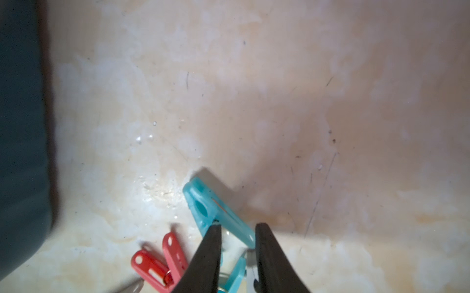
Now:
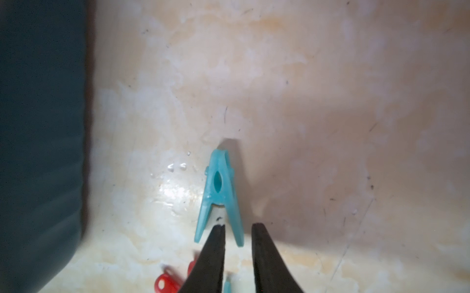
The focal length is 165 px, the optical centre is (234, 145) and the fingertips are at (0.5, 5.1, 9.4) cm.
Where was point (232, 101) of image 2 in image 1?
[193, 66]
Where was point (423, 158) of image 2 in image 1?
[379, 108]
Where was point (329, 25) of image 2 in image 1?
out of view
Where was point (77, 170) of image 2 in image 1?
[39, 148]
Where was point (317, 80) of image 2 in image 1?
[272, 38]
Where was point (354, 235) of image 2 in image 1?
[322, 190]
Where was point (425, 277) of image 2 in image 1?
[390, 224]
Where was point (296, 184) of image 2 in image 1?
[262, 145]
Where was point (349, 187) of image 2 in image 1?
[313, 143]
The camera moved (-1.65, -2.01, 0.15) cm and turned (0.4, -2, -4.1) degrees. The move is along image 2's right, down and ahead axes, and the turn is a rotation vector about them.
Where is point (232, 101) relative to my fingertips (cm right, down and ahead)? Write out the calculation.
Match in image 1: (193, 66)
Lens distortion: small
Corrected for the turn = (193, 66) rotated by (-0.4, 2, 4.1) degrees = (205, 65)
Shift in y = 65 - 101 = -36 px
Pixels from centre = 65 - 145 = -80 px
Depth = (focal length * move down - pixels from centre * move ahead) / shift = (165 * (-2.01) - (-80) * 0.15) / (-36) = (-331.65 - (-12)) / (-36) = -319.65 / (-36) = 8.9 cm
Right of the camera ~ -0.1 cm
Down from the camera ~ -2.2 cm
From the fingertips = (right, down, depth) - fingertips = (-0.1, -2.2, 8.9) - (0.5, 5.1, 9.4) = (-0.6, -7.3, -0.5) cm
Between the fingers? no
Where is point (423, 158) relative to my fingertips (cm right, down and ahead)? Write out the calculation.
Match in image 1: (379, 108)
Lens distortion: small
Corrected for the turn = (379, 108) rotated by (-0.4, 2, 4.1) degrees = (392, 119)
Shift in y = 119 - 158 = -39 px
Pixels from centre = 119 - 145 = -26 px
Depth = (focal length * move down - pixels from centre * move ahead) / shift = (165 * (-2.01) - (-26) * 0.15) / (-39) = (-331.65 - (-3.9)) / (-39) = -327.75 / (-39) = 8.4 cm
Right of the camera = (x - centre x) * depth / focal length = (423 - 234) * 8.4 / 165 = 9.6 cm
Down from the camera = (y - centre y) * depth / focal length = (158 - 145) * 8.4 / 165 = 0.7 cm
From the fingertips = (right, down, depth) - fingertips = (9.6, 0.7, 8.4) - (0.5, 5.1, 9.4) = (9.1, -4.4, -1.0) cm
Between the fingers? no
